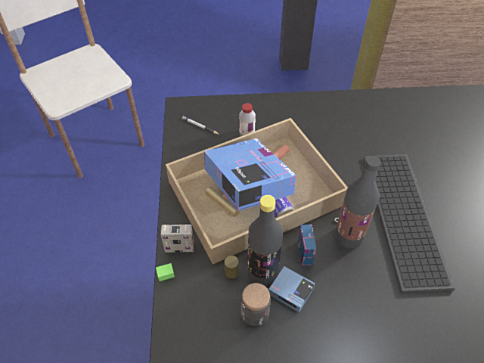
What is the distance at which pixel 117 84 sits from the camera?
235.2 centimetres

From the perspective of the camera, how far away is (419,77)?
2.581 m

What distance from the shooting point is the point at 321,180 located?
136.7 cm

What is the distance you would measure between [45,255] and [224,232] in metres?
1.374

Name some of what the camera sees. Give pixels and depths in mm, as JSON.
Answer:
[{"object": "box", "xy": [249, 173], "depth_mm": 1207}]

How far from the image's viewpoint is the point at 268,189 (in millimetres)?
1186

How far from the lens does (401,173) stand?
1.365 metres

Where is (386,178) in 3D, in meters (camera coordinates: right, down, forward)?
(0.410, -0.010, 1.354)

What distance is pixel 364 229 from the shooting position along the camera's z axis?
3.840ft

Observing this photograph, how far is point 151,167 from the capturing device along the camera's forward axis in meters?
2.619

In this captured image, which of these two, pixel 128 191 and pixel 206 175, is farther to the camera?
pixel 128 191

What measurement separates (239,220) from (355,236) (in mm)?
306

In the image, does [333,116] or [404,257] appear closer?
[404,257]

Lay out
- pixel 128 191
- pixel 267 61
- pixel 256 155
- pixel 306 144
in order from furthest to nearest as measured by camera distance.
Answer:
pixel 267 61, pixel 128 191, pixel 306 144, pixel 256 155

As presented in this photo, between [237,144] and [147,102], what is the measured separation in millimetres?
1757

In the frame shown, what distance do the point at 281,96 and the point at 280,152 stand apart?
278 millimetres

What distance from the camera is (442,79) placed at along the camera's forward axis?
260.4 centimetres

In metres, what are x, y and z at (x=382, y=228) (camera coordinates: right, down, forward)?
(0.374, 0.124, 1.270)
